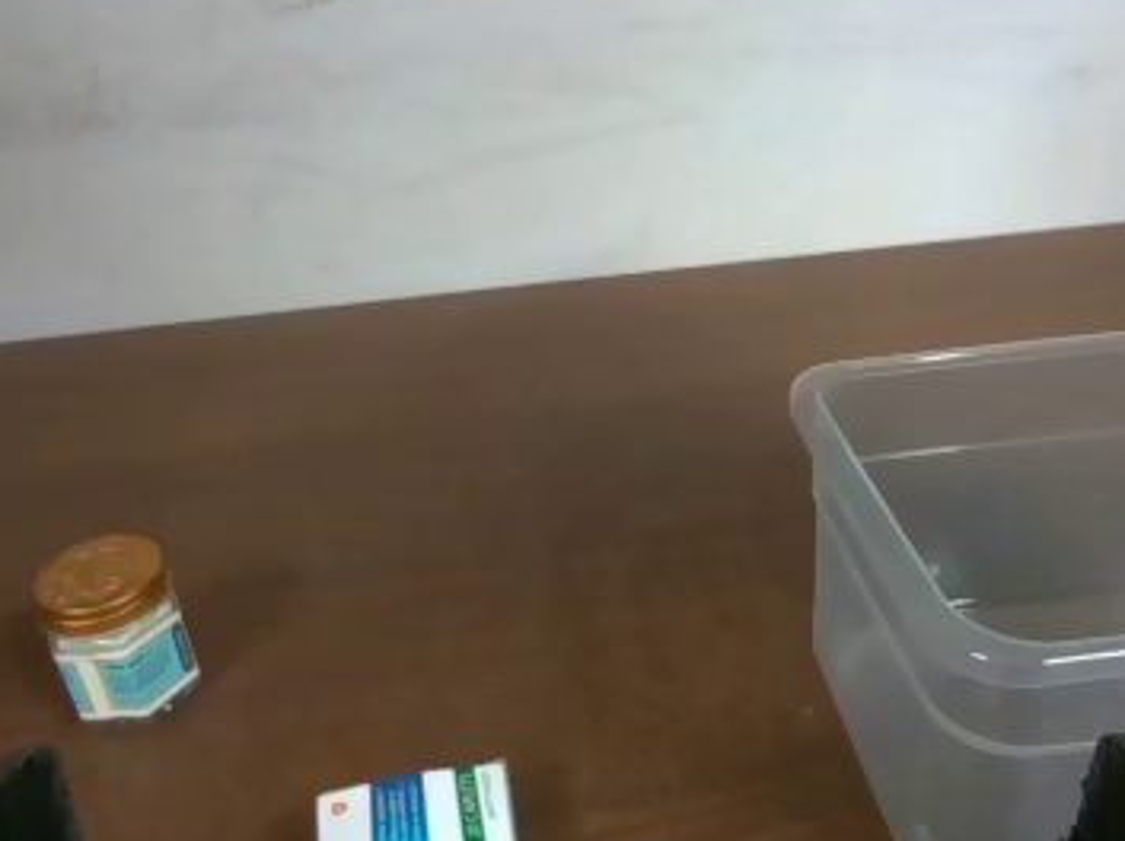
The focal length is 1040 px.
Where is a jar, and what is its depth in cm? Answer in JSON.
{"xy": [113, 619], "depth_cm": 31.7}
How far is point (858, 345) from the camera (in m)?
0.540
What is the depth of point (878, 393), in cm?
30.1
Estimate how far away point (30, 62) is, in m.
0.540
